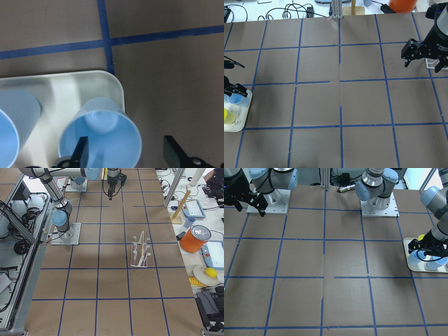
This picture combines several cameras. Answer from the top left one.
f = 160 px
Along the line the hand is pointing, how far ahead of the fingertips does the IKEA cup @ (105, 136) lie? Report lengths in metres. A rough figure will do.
0.06
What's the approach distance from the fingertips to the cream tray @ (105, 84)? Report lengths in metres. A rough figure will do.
0.06
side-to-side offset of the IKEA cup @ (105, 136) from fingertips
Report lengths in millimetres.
23 to the left
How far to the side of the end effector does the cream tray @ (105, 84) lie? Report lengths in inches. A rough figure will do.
1 to the left
